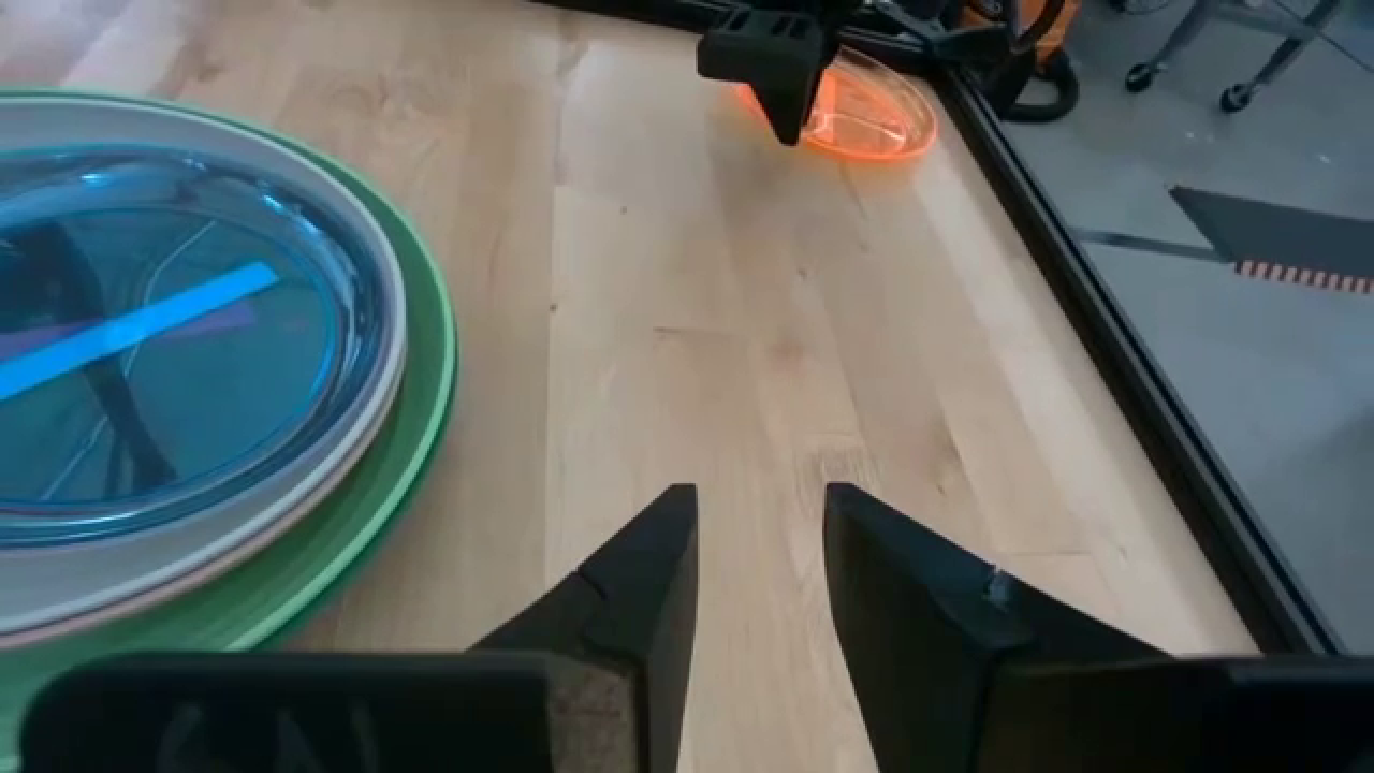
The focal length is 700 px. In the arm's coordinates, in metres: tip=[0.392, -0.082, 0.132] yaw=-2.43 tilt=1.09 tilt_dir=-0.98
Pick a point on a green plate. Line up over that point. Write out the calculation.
Green plate: pixel (237, 613)
Where the gripper would land: (624, 742)
Gap right in the picture ≈ -0.104 m
Gap up in the picture ≈ 0.012 m
Picture right, in the arm's axes = (cos(yaw), sin(yaw)) = (cos(-2.43), sin(-2.43)) = (-0.757, -0.653)
Picture up, in the arm's axes = (-sin(yaw), cos(yaw)) = (0.653, -0.757)
Move = gap right * picture right + gap up * picture up = -0.104 * (-0.757, -0.653) + 0.012 * (0.653, -0.757) = (0.087, 0.059) m
Goal = tip + move = (0.392, -0.082) + (0.087, 0.059) = (0.479, -0.023) m
Distance to move = sqrt(0.087^2 + 0.059^2) = 0.105 m
Lined up before moving (within 0.02 m)? 0.105 >= 0.02, so no
